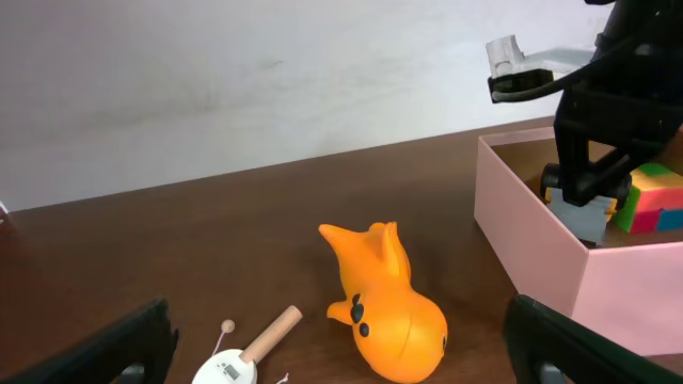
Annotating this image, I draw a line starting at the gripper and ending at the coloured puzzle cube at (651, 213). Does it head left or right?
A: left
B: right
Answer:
B
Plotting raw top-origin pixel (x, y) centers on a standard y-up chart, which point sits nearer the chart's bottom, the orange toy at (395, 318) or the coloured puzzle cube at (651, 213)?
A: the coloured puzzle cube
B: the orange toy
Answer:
A
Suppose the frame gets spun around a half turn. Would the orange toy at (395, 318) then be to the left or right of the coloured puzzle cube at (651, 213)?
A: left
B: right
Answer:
B
